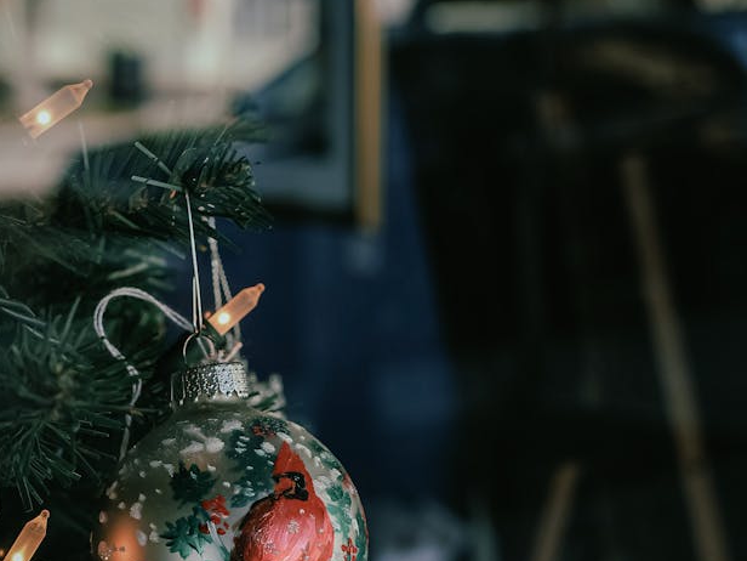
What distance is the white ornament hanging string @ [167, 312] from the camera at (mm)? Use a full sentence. From the lens, the white ornament hanging string @ [167, 312] is about 486 millimeters away.
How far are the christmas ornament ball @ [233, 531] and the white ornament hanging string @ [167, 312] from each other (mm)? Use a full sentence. Taking depth into account, the christmas ornament ball @ [233, 531] and the white ornament hanging string @ [167, 312] are 71 millimeters apart.
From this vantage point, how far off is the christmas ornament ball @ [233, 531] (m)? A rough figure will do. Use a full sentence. From the lens, the christmas ornament ball @ [233, 531] is about 0.45 meters away.
